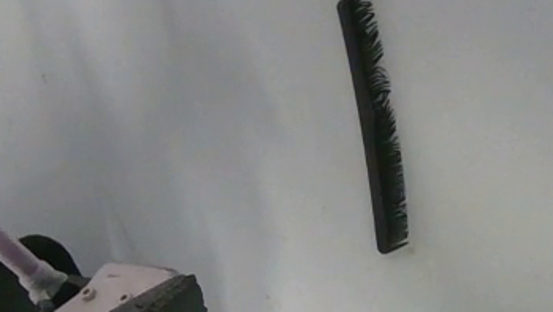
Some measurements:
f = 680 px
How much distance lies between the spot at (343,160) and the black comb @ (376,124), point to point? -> It comes to 30 millimetres.
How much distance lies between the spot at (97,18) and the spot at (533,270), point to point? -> It comes to 364 millimetres.
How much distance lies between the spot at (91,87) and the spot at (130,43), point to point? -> It comes to 42 millimetres.
